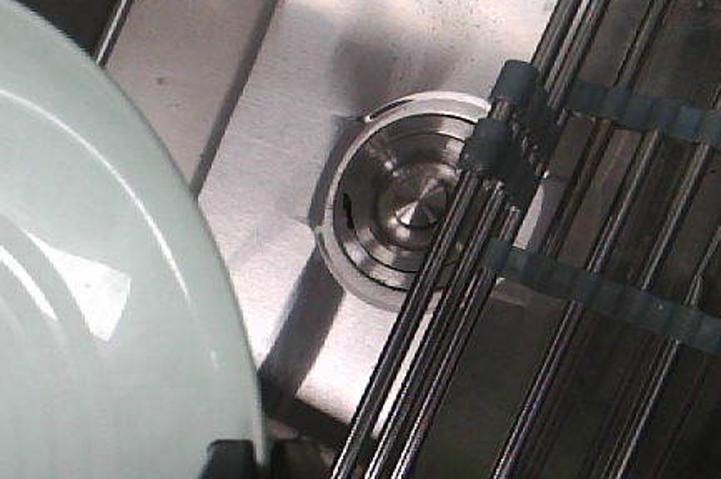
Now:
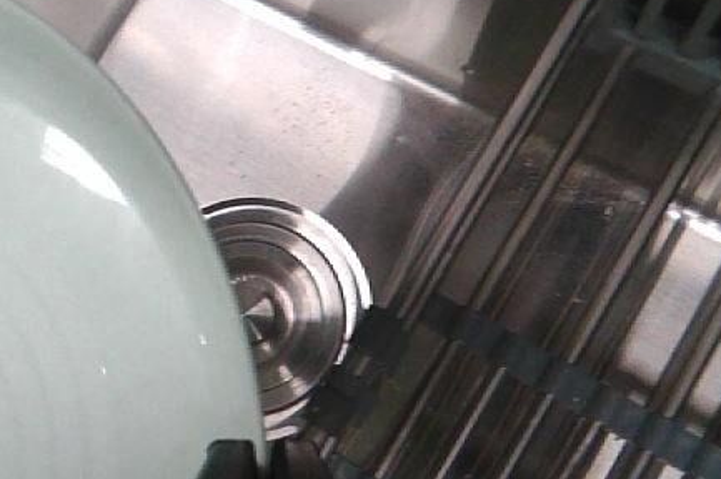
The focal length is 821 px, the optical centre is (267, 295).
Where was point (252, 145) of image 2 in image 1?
[405, 49]
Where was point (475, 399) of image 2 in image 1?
[631, 165]
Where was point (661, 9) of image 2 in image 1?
out of view
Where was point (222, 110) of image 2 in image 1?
[373, 25]
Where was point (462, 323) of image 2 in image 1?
[608, 101]
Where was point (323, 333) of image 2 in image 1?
hidden
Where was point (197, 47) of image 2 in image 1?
out of view
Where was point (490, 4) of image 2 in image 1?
out of view
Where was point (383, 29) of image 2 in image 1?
out of view
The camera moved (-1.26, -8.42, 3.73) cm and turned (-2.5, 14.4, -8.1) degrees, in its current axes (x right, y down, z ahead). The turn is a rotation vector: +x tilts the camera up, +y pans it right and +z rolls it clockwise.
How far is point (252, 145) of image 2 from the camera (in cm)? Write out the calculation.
In image 1: (405, 49)
Lens distortion: small
With the camera's turn undone = (405, 49) rotated by (2.5, -14.4, 8.1) degrees = (234, 21)
Disparity in y = 21 - 145 = -124 px
Pixels from centre = 21 - 295 = -274 px
Depth = (focal length × move down - pixels from centre × move ahead) / disparity = (821 × (-8.42) - (-274) × 3.73) / (-124) = (-6912.82 - (-1022.02)) / (-124) = -5890.8 / (-124) = 47.5 cm
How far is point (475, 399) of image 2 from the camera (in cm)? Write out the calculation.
In image 1: (631, 165)
Lens distortion: small
With the camera's turn undone = (631, 165) rotated by (2.5, -14.4, 8.1) degrees = (422, 174)
Disparity in y = 174 - 399 = -225 px
Pixels from centre = 174 - 295 = -121 px
Depth = (focal length × move down - pixels from centre × move ahead) / disparity = (821 × (-8.42) - (-121) × 3.73) / (-225) = (-6912.82 - (-451.33)) / (-225) = -6461.49 / (-225) = 28.7 cm
